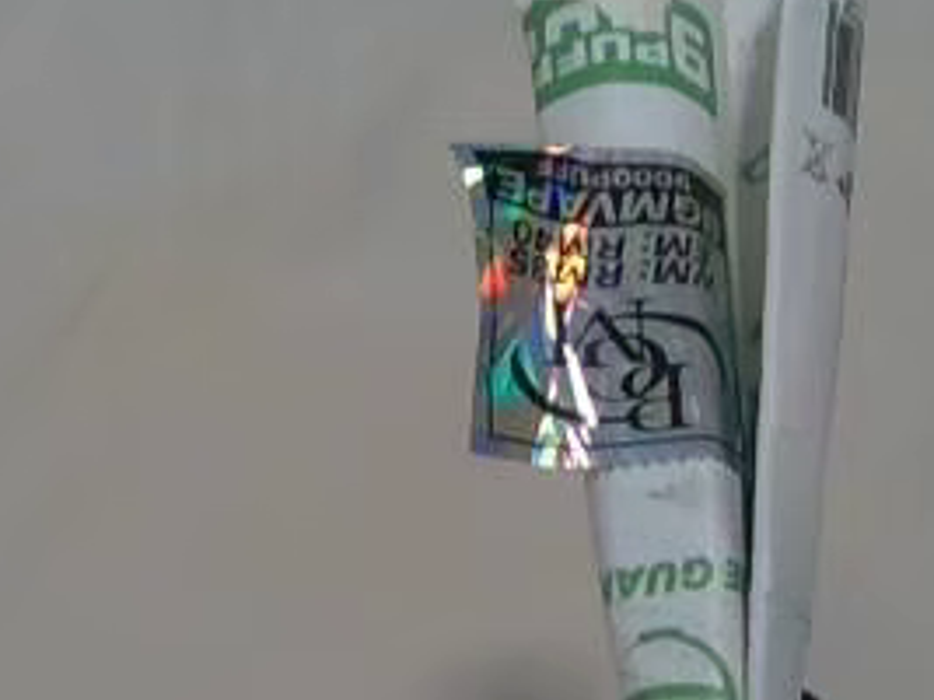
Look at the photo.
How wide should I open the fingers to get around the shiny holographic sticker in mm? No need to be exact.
15mm

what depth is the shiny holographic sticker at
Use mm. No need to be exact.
The shiny holographic sticker sits about 83mm away.

